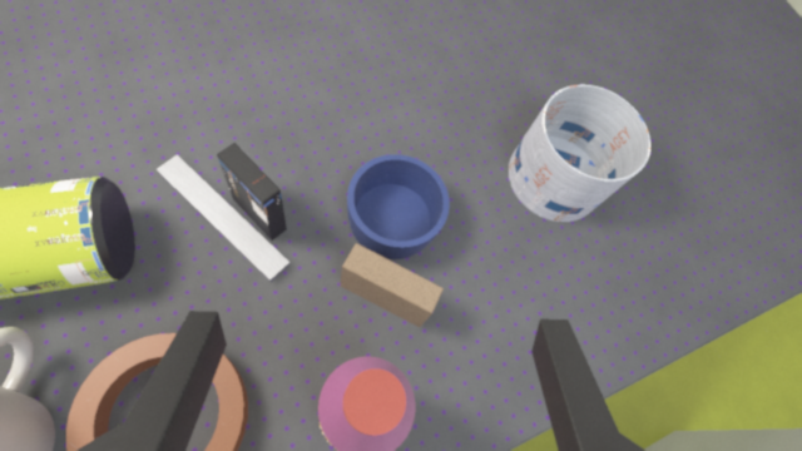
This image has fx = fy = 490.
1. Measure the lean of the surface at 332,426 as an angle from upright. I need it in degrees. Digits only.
27
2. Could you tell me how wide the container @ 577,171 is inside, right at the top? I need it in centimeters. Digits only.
9
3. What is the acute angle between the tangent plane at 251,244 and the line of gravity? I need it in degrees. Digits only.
90
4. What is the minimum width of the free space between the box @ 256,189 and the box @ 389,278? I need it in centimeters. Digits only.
6
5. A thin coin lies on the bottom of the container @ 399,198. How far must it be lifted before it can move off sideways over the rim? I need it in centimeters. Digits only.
4
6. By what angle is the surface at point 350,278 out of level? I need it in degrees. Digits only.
90
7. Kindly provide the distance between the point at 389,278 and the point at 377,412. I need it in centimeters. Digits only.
13
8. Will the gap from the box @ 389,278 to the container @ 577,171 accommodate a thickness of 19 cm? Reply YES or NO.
NO.
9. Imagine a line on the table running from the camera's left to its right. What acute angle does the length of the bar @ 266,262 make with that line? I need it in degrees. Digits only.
42
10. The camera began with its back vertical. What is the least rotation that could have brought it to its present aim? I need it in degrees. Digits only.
65
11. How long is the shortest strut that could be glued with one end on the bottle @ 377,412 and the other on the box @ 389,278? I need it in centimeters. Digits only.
5
